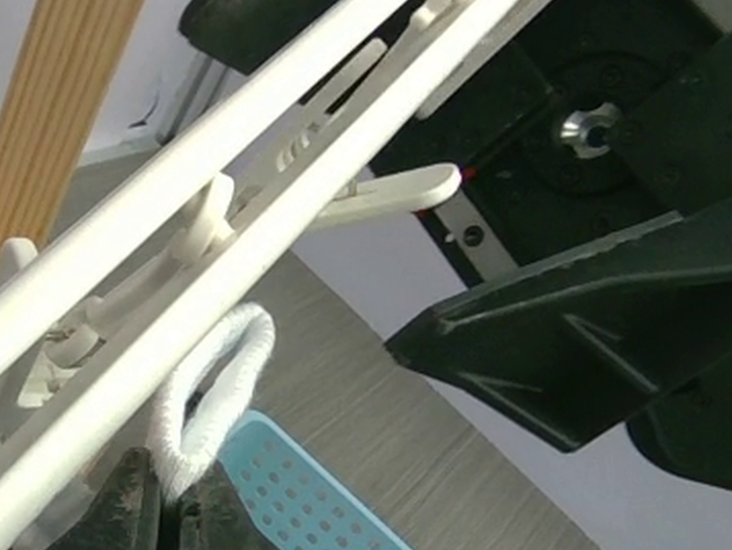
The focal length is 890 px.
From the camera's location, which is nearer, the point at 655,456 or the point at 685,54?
the point at 685,54

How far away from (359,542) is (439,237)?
0.35m

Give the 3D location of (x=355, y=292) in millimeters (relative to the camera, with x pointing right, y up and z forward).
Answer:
(-13, -18, 871)

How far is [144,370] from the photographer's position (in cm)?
10.4

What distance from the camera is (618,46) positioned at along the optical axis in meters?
0.25

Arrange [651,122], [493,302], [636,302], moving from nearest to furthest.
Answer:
[493,302] < [636,302] < [651,122]

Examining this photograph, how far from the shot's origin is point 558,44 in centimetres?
25.2

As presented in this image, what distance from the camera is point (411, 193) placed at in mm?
200

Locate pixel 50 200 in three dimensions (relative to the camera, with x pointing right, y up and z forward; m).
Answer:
(-0.175, 0.043, 0.476)

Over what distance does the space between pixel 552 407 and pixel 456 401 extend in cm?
63.7

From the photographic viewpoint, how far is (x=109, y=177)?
31.95 inches

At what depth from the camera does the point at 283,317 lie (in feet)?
2.62

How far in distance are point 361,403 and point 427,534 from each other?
12.9 cm

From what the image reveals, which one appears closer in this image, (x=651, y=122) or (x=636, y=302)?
(x=636, y=302)

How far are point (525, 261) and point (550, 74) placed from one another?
0.160ft

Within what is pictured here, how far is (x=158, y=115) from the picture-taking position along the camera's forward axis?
0.90 metres

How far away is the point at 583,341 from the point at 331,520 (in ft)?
1.27

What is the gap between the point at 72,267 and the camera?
9.4 centimetres

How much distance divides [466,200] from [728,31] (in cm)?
6.9

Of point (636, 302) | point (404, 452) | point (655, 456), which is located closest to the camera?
point (636, 302)

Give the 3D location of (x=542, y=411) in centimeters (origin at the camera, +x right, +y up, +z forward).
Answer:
(3.9, -3.2, 21.4)

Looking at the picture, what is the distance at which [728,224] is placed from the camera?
0.637 ft

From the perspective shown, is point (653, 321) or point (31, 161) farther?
point (31, 161)
